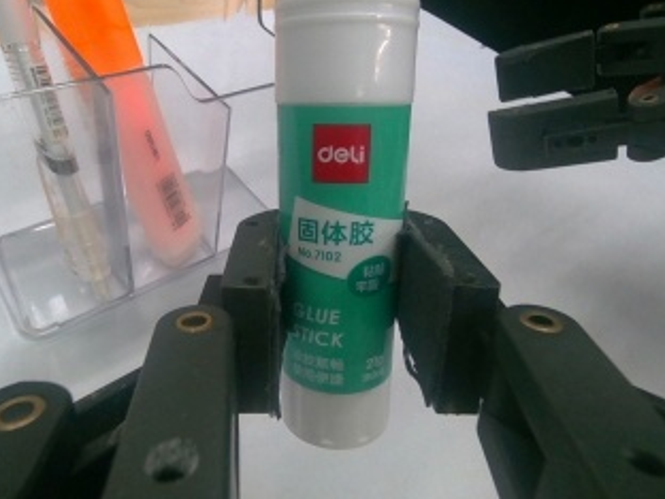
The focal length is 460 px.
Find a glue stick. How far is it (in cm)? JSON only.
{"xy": [348, 26], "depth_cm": 8.0}
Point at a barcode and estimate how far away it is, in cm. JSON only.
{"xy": [169, 184], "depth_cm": 16.3}
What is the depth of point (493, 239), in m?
0.263
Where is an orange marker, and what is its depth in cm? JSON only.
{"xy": [88, 9], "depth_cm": 14.7}
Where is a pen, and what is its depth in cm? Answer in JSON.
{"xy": [15, 50], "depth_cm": 14.4}
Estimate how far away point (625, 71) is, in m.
0.193
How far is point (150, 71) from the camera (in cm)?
12.8
